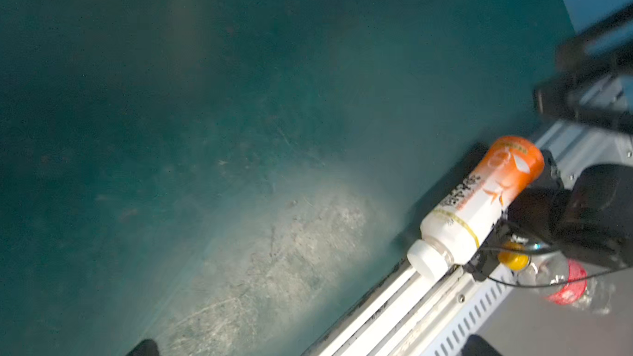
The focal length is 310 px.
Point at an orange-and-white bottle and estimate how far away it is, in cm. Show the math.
Pixel: (458, 224)
Edges: (419, 272), (527, 140)
Size in pixels = sqrt((527 - 419)**2 + (272 - 140)**2) = 171 px
Real size ~ 19.6 cm
Distance from the camera = focal length * real size / size in pixels = 310 * 19.6 / 171 = 35.5 cm
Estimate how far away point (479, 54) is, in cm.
40.0
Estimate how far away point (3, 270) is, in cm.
22.7
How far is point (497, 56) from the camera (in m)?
0.412
